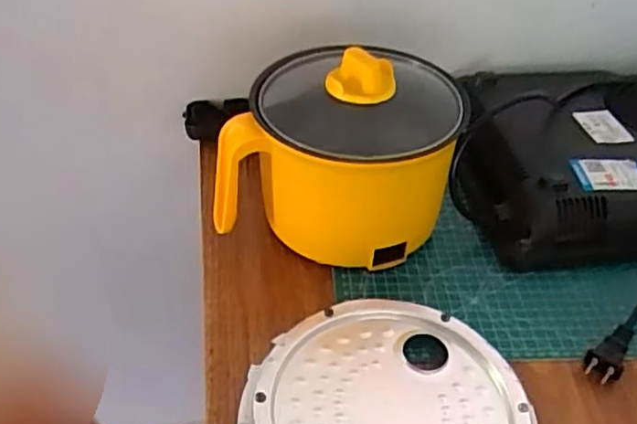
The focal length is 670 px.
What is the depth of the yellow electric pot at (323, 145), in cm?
56.4
